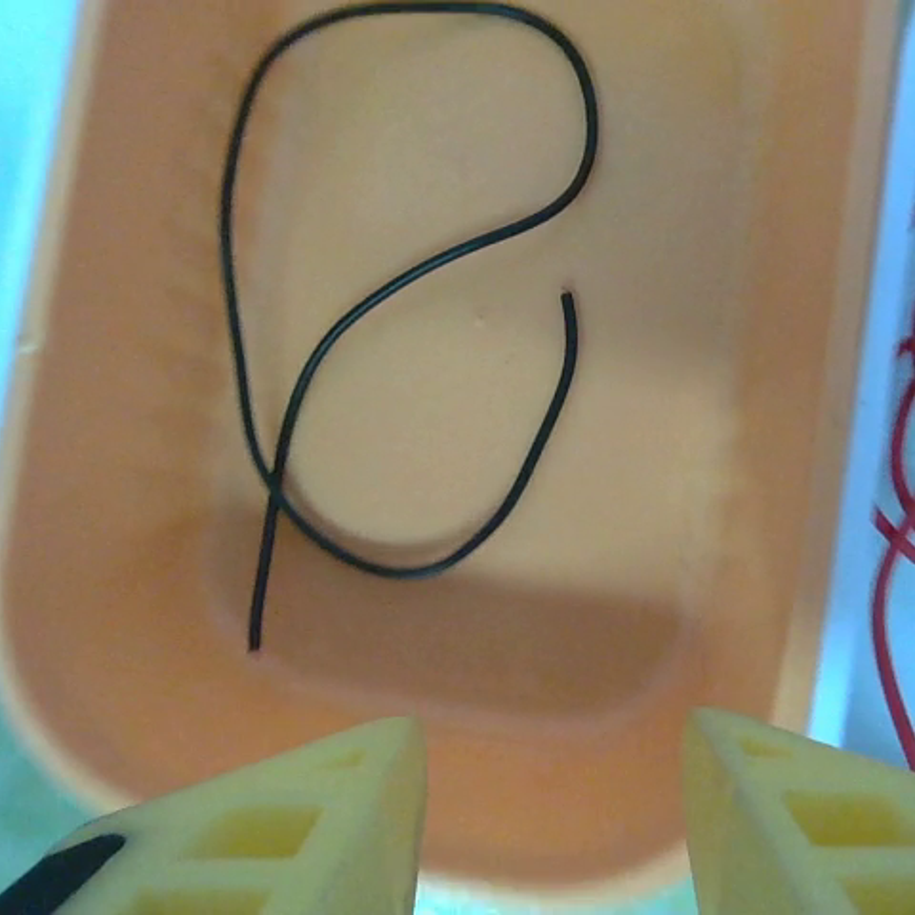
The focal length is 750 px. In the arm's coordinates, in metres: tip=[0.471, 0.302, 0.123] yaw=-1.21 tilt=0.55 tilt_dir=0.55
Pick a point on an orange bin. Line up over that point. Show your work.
Orange bin: at (650, 586)
Where the gripper would land: (594, 639)
Offset right in the picture ≈ 0.015 m
Offset up in the picture ≈ 0.014 m
Picture right, in the arm's axes = (cos(yaw), sin(yaw)) = (cos(-1.21), sin(-1.21)) = (0.353, -0.936)
Picture up, in the arm's axes = (-sin(yaw), cos(yaw)) = (0.936, 0.353)
Move = offset right × picture right + offset up × picture up = 0.015 × (0.353, -0.936) + 0.014 × (0.936, 0.353) = (0.018, -0.009) m
Target = tip + move = (0.471, 0.302) + (0.018, -0.009) = (0.489, 0.293) m
Distance to move = √(0.018² + (-0.009)²) = 0.02012 m
Lined up to begin with (within 0.02 m)? 0.02012 ≥ 0.02, so no
